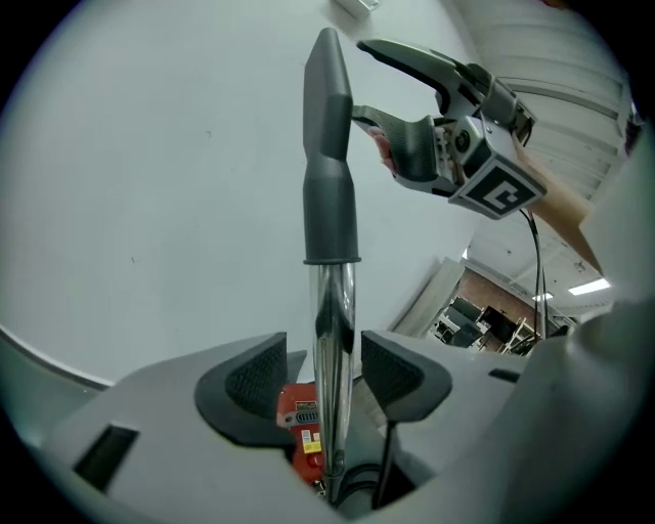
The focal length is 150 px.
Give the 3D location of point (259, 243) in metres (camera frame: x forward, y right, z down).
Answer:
(0.273, -0.127, -0.035)

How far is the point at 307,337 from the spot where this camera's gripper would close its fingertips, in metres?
0.44

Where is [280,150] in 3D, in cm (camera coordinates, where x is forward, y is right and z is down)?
(21.7, -7.6, -18.2)

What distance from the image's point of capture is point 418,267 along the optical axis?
72.8 centimetres

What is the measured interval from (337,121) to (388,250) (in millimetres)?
473

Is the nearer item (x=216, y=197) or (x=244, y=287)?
(x=216, y=197)

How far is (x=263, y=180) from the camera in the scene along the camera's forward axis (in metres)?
0.23

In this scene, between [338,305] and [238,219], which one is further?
[238,219]

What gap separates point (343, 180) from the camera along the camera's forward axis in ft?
0.26

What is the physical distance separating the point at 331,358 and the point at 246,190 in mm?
257

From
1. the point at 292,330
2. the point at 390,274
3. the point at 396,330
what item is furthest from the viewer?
the point at 396,330

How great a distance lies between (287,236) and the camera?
0.975ft

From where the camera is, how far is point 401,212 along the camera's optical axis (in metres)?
0.45

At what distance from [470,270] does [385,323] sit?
6434 millimetres

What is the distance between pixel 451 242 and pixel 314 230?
1212 millimetres

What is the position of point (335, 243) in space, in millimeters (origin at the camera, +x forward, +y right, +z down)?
(81, 4, -10)

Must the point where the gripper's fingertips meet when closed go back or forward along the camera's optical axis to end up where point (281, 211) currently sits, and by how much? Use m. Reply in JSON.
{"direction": "forward", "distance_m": 0.158}

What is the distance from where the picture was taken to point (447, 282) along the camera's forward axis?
742 millimetres

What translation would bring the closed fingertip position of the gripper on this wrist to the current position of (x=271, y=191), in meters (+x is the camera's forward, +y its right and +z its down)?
(0.132, -0.103, -0.173)

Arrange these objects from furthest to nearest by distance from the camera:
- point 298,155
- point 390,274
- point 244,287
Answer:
point 390,274 → point 244,287 → point 298,155

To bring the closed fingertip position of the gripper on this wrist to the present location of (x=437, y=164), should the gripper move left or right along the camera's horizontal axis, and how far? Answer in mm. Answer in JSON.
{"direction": "right", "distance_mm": 96}

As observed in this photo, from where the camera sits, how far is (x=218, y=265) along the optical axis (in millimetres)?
249

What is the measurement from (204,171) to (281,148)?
12.6cm

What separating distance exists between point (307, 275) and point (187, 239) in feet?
0.84

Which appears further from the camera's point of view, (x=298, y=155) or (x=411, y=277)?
(x=411, y=277)

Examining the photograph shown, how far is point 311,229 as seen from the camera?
8.3 centimetres

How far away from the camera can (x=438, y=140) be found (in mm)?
109
